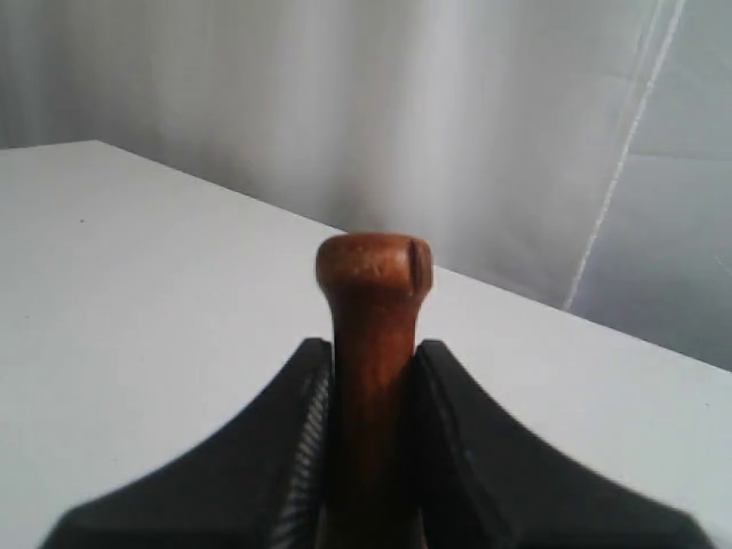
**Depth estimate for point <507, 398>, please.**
40.8cm

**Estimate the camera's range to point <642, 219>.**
55.8cm

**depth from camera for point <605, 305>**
60.0cm

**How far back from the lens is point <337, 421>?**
8.2cm

